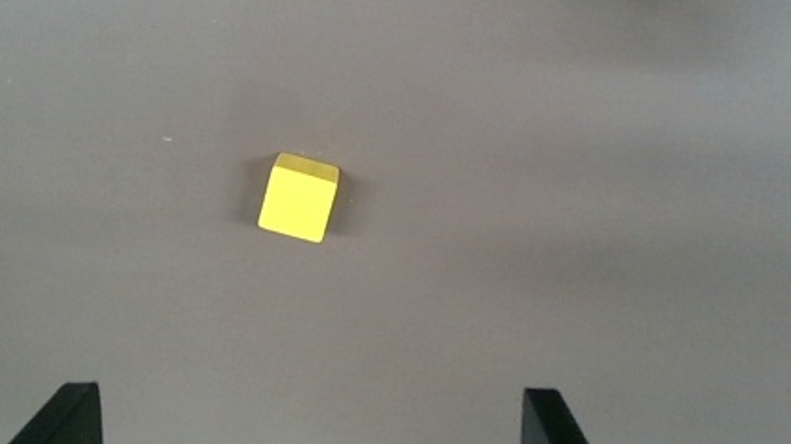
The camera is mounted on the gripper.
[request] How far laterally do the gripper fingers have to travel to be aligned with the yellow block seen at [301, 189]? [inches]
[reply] left: 1.3 in
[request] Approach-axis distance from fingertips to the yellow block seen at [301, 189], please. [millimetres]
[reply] 368 mm
